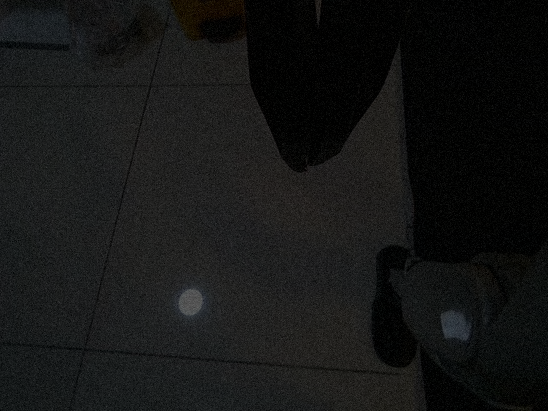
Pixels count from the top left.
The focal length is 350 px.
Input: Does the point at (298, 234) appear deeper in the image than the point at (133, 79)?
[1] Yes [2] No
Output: 2
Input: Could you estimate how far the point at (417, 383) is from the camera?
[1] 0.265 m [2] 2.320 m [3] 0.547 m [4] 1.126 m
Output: 3
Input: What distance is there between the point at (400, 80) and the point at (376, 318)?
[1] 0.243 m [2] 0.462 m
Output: 2
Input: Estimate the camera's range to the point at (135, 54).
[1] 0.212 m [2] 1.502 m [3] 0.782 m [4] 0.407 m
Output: 3
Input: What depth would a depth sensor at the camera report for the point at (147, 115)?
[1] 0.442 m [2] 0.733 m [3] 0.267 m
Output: 2
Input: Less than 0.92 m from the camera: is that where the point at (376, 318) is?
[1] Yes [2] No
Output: 1
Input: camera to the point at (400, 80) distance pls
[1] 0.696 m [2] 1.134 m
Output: 1
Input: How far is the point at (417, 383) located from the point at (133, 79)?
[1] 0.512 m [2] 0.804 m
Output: 2
